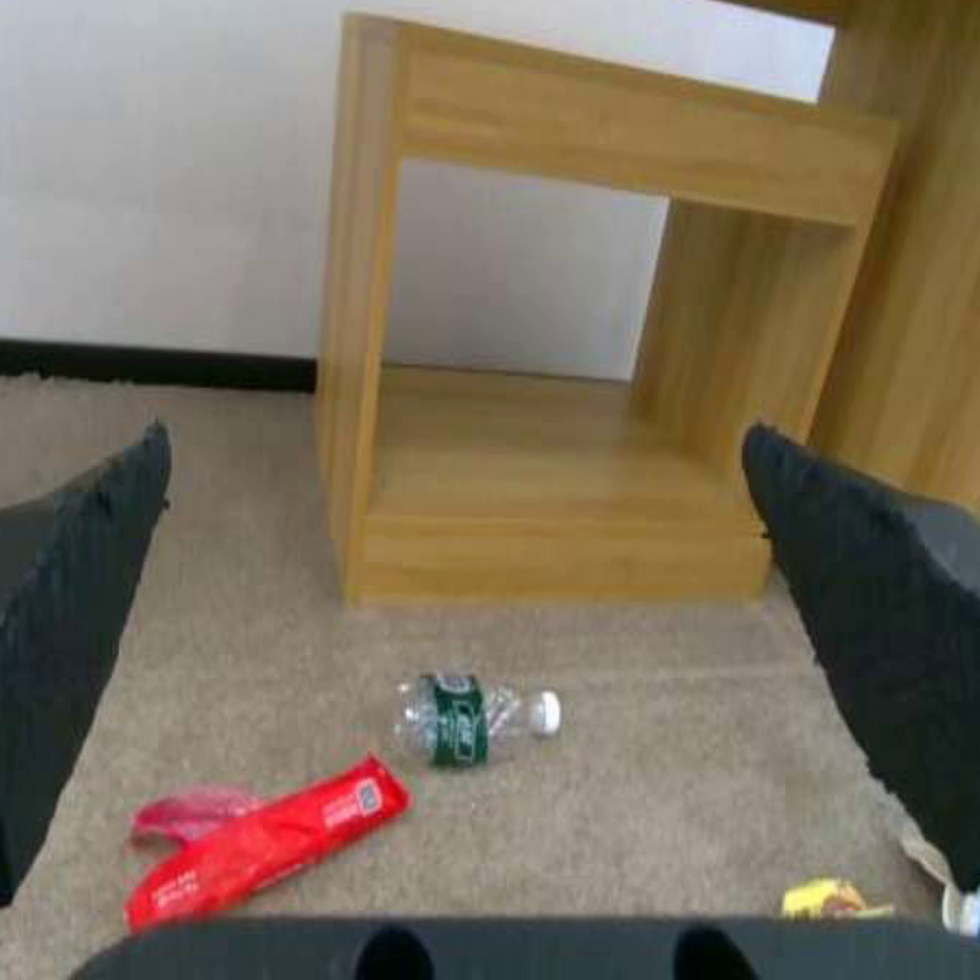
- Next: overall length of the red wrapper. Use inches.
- Roughly 8.6 inches.
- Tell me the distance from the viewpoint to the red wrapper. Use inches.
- About 21.1 inches from the camera.
